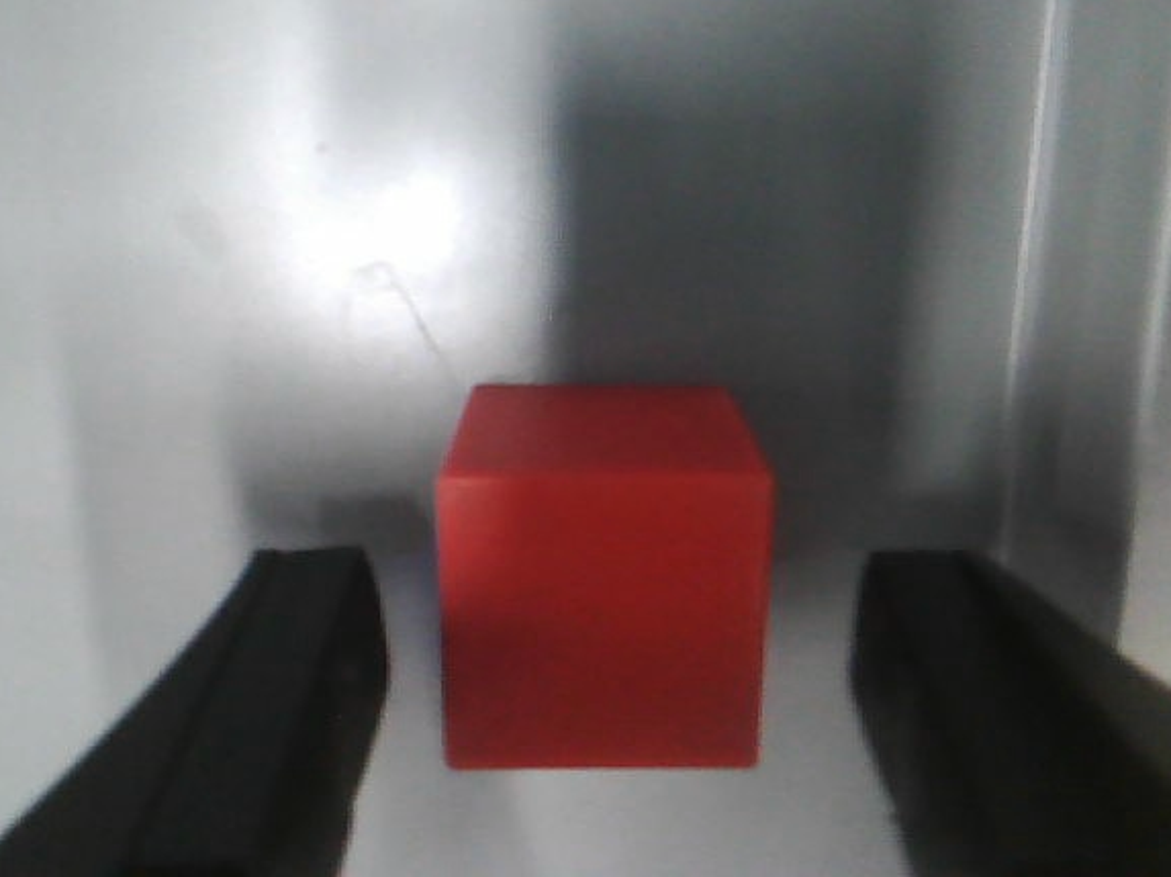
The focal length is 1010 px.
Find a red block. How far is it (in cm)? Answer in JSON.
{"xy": [605, 510], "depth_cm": 10.7}
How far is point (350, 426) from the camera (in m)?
0.14
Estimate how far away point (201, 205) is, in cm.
13.3
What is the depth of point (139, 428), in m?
0.14
